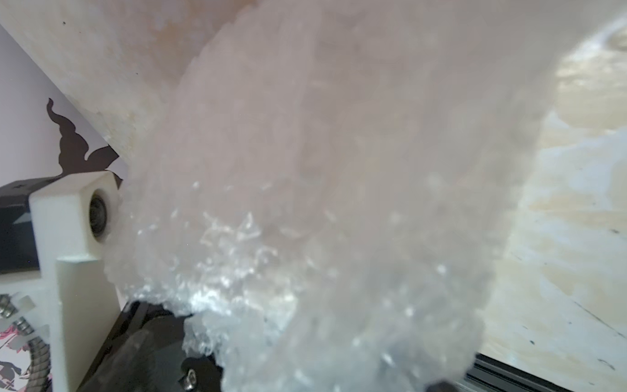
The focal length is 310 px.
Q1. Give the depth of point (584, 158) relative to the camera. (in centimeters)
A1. 12.1 centimeters

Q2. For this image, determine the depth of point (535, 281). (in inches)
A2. 7.0 inches

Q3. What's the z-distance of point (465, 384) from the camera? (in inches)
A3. 12.6 inches

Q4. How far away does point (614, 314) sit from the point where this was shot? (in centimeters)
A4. 16.7 centimeters

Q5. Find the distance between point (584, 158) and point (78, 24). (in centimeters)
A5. 34.7 centimeters

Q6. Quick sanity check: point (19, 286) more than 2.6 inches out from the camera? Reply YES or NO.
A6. YES

